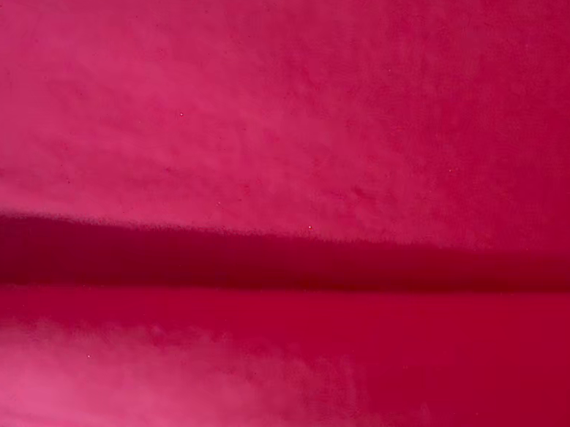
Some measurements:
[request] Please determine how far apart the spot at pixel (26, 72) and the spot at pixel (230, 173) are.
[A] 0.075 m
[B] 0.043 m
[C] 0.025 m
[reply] [C]
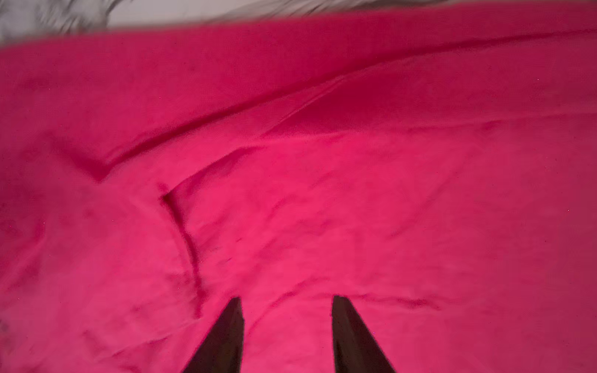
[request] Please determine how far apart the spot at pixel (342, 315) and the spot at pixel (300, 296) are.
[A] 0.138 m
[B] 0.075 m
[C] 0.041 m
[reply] [A]
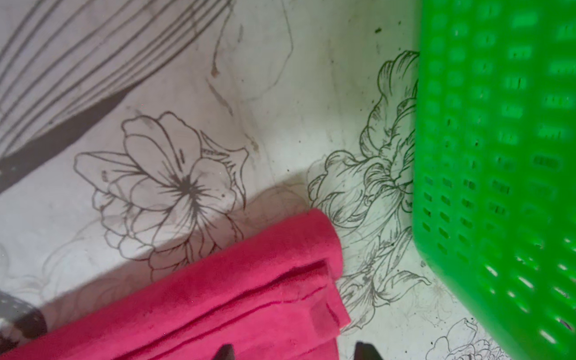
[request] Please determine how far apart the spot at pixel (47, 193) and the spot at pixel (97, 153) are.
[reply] 0.019 m
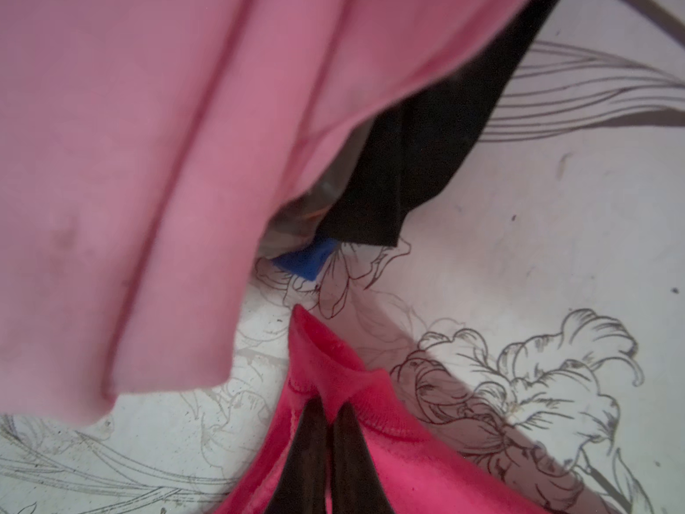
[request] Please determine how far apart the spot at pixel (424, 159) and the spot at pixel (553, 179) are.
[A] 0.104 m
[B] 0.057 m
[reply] [B]
